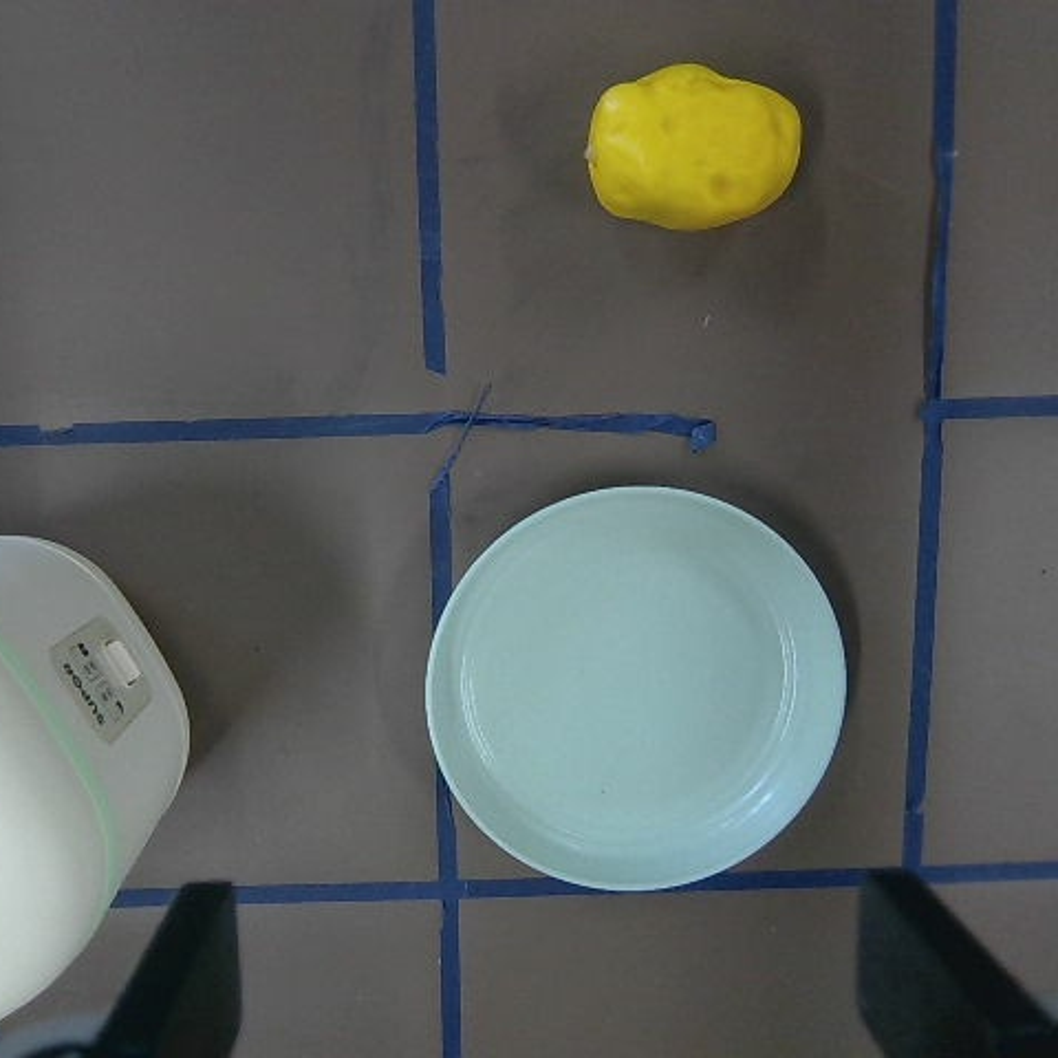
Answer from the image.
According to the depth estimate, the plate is 50 cm from the camera.
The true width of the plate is 20 cm.
